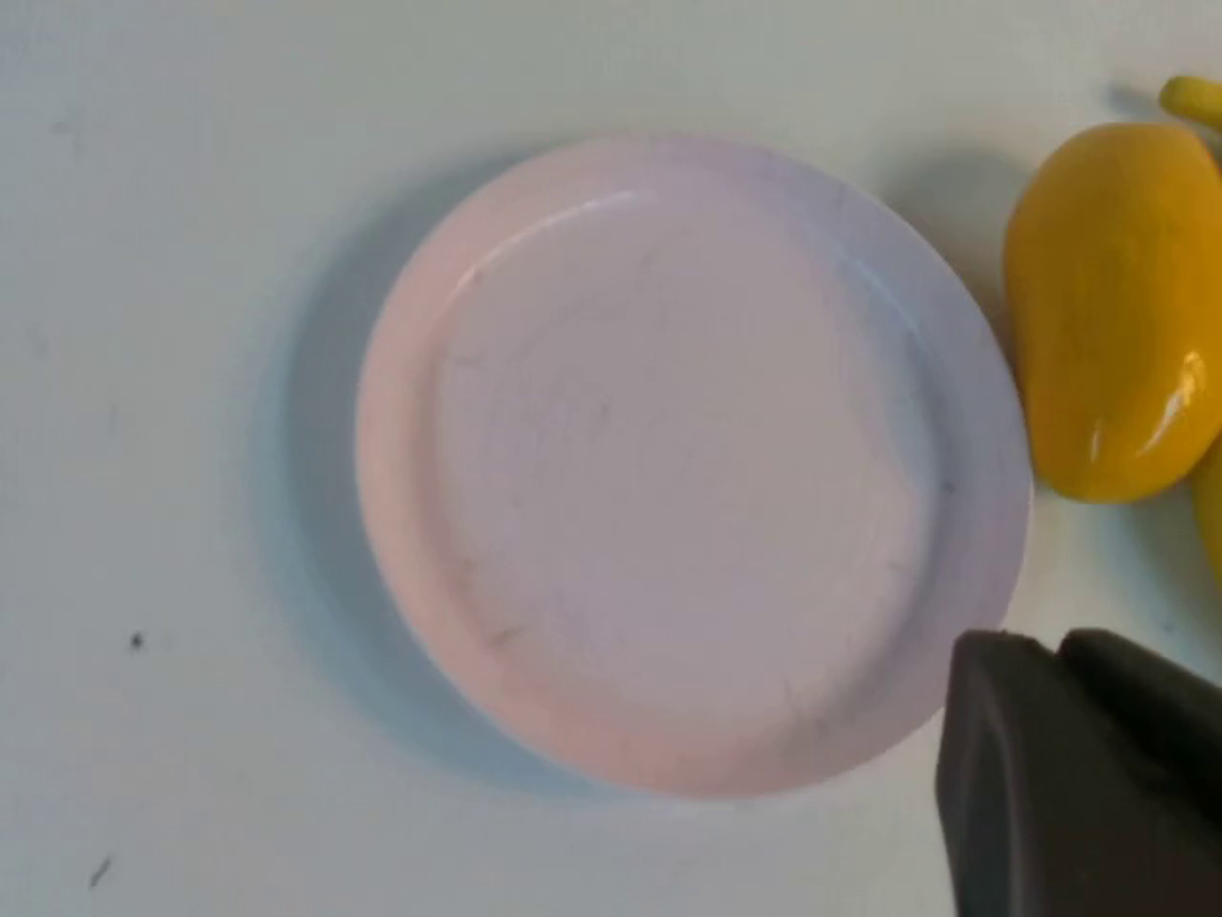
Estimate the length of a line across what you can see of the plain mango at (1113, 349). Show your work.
Physical span ~ 10.6 cm
Edge pixels: (1113, 125), (1113, 501)
Apparent span = 501 - 125 = 376 px
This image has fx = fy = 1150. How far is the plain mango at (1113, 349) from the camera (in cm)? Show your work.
Depth = focal length * physical span / apparent span = 1150 * 10.6 / 376 = 32.4 cm
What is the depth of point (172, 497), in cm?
30.1
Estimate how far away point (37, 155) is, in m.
0.327
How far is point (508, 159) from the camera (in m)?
0.350
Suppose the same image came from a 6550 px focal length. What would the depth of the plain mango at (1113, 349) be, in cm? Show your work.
Depth = focal length * physical span / apparent span = 6550 * 10.6 / 376 = 184.7 cm
